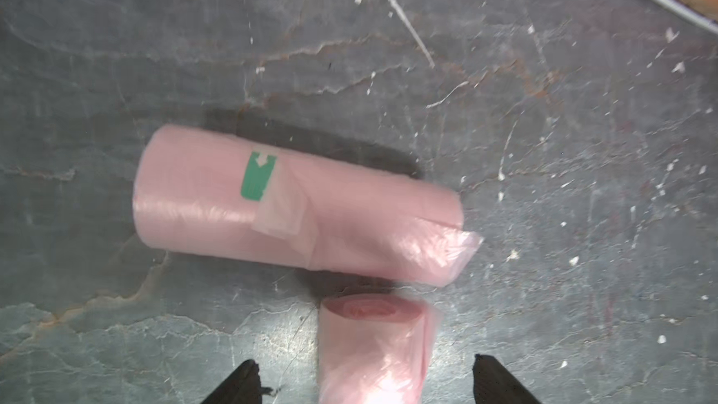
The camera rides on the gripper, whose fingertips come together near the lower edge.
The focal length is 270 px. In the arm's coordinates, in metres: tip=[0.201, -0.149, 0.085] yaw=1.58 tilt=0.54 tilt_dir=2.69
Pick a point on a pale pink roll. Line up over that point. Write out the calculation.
Pale pink roll: at (376, 330)
Going straight down, the gripper lands at: (352, 344)
Gap right in the image ~ 0.010 m
Gap up in the image ~ 0.006 m
Image right, in the arm's axes = (cos(yaw), sin(yaw)) = (cos(1.58), sin(1.58)) = (-0.009, 1.000)
Image up, in the arm's axes = (-sin(yaw), cos(yaw)) = (-1.000, -0.009)
Move = gap right * image right + gap up * image up = 0.010 * (-0.009, 1.000) + 0.006 * (-1.000, -0.009) = (-0.006, 0.010) m
Goal = tip + move = (0.201, -0.149) + (-0.006, 0.010) = (0.195, -0.139) m
Length of the move = sqrt((-0.006)**2 + 0.010**2) = 0.012 m
Lined up to begin with (within 0.02 m)? 0.012 < 0.02, so yes
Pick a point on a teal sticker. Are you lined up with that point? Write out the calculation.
Teal sticker: at (259, 170)
Going straight down, the gripper lands at: (352, 344)
Gap right in the image ~ -0.038 m
Gap up in the image ~ 0.069 m
Image right, in the arm's axes = (cos(yaw), sin(yaw)) = (cos(1.58), sin(1.58)) = (-0.009, 1.000)
Image up, in the arm's axes = (-sin(yaw), cos(yaw)) = (-1.000, -0.009)
Move = gap right * image right + gap up * image up = -0.038 * (-0.009, 1.000) + 0.069 * (-1.000, -0.009) = (-0.069, -0.039) m
Goal = tip + move = (0.201, -0.149) + (-0.069, -0.039) = (0.132, -0.188) m
Length of the move = sqrt((-0.069)**2 + (-0.039)**2) = 0.079 m
Lined up (within 0.02 m)? 0.079 >= 0.02, so no
